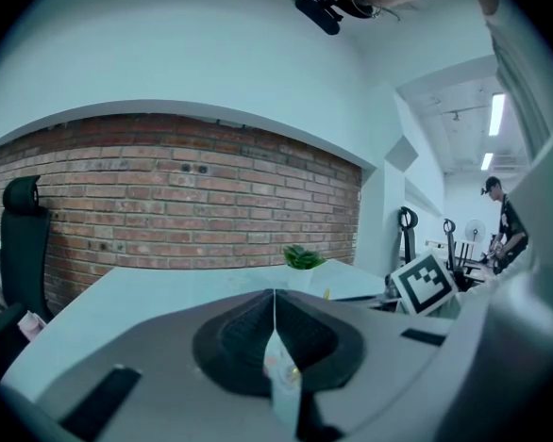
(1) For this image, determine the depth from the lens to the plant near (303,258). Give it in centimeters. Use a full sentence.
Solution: In this image, the depth of the plant near (303,258) is roughly 48.4 centimeters.
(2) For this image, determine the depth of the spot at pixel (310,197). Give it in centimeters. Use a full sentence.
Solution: In this image, the depth of the spot at pixel (310,197) is roughly 79.2 centimeters.
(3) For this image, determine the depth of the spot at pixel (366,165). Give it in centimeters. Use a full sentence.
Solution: In this image, the depth of the spot at pixel (366,165) is roughly 86.9 centimeters.
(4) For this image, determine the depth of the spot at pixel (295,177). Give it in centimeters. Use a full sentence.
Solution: In this image, the depth of the spot at pixel (295,177) is roughly 74.2 centimeters.
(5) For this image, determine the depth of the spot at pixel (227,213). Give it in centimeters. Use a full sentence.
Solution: In this image, the depth of the spot at pixel (227,213) is roughly 61.0 centimeters.
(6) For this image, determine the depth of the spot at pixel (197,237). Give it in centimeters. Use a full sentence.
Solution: In this image, the depth of the spot at pixel (197,237) is roughly 56.2 centimeters.
